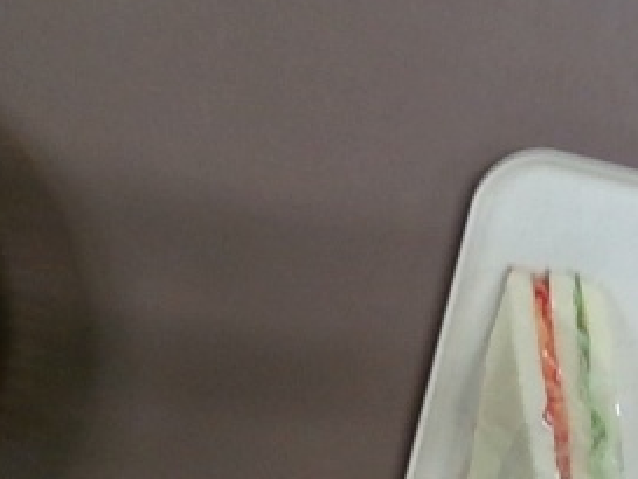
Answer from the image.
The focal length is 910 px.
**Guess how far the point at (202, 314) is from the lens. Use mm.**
The depth of the point at (202, 314) is 476 millimetres.

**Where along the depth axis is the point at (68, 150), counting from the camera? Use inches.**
The z-distance from the camera to the point at (68, 150) is 18.6 inches.

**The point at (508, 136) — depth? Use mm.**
The camera is separated from the point at (508, 136) by 440 millimetres.

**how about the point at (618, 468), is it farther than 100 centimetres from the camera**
No

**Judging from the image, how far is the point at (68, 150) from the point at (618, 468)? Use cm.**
A string stretched from the point at (68, 150) to the point at (618, 468) would measure 32.0 centimetres.

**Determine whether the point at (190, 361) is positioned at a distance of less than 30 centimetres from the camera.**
No

